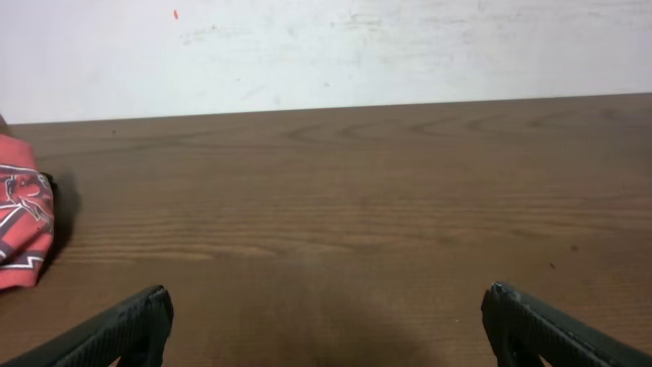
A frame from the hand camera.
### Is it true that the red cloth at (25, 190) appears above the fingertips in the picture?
yes

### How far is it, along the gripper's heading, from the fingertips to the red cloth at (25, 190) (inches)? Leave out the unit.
8.6

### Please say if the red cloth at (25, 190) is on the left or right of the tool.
left

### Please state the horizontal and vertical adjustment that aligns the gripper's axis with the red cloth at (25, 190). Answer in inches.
11.8 to the left, 3.0 down

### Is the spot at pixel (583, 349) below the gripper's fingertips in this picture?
yes

